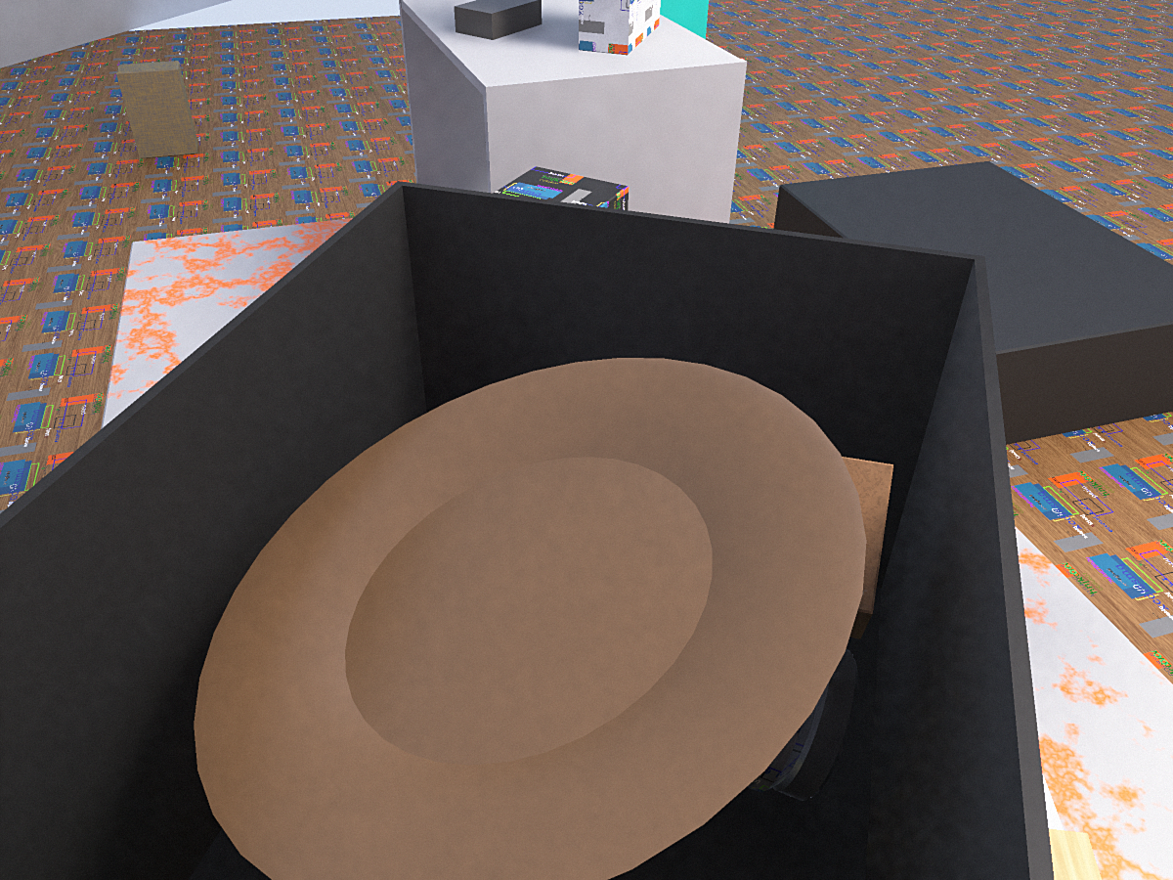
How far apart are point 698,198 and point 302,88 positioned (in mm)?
3206

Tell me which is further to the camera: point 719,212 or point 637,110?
point 719,212

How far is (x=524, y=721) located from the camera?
292 mm

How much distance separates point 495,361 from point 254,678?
0.866 ft

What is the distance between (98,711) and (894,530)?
1.342ft

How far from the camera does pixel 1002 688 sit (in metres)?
0.252

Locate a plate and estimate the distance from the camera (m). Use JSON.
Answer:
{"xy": [533, 631], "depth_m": 0.319}

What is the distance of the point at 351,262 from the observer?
465 mm

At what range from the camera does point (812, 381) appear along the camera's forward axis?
502 mm

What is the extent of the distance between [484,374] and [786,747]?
280mm

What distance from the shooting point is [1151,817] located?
45.6 cm

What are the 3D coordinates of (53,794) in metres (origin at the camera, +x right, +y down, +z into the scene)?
(-0.185, 0.123, 0.328)

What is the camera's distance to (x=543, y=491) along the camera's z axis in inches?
14.69

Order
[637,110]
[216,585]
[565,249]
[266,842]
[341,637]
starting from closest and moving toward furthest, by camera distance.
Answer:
[266,842] < [341,637] < [216,585] < [565,249] < [637,110]

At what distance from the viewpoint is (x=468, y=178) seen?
964mm

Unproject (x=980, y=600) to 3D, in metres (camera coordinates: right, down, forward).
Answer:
(0.124, 0.050, 0.297)

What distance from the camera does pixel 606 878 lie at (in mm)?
234
